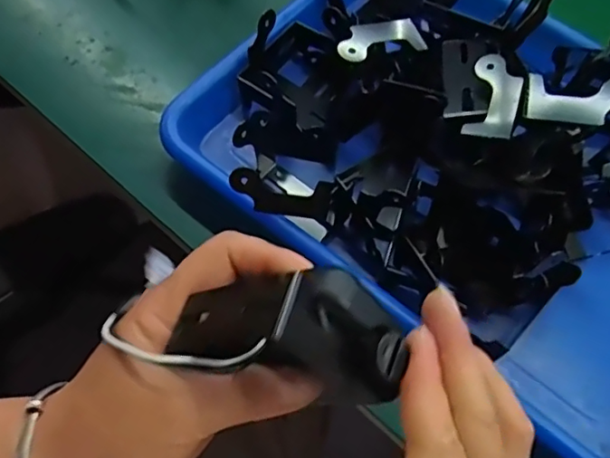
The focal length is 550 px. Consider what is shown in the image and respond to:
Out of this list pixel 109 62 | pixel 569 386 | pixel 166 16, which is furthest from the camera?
pixel 166 16

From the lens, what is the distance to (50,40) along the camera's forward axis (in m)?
0.378

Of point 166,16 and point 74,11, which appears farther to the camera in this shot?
point 166,16

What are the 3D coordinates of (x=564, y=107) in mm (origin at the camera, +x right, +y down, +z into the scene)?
(132, -62, 282)

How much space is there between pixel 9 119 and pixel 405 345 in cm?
59.1

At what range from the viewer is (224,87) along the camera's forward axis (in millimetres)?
341

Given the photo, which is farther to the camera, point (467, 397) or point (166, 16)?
point (166, 16)

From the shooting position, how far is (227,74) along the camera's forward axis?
340 mm

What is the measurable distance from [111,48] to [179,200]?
121 mm

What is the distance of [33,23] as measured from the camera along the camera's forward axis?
385 mm

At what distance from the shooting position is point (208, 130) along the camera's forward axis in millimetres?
341

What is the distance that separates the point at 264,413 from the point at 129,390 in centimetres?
5.0

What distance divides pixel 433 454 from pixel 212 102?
241 millimetres

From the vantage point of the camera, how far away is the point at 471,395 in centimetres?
19.1

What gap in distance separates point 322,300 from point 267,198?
0.106m

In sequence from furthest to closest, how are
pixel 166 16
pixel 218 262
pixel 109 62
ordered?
1. pixel 166 16
2. pixel 109 62
3. pixel 218 262

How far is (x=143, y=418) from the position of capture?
0.648ft

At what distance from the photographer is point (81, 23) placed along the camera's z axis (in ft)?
1.264

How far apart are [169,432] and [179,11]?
0.346 meters

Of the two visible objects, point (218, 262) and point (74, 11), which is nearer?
point (218, 262)

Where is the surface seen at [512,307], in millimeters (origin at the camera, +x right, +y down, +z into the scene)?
(114, 43, 304)

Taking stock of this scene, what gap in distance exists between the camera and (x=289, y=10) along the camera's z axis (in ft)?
1.198

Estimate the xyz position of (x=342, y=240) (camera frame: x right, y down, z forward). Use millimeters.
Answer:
(23, 7, 332)
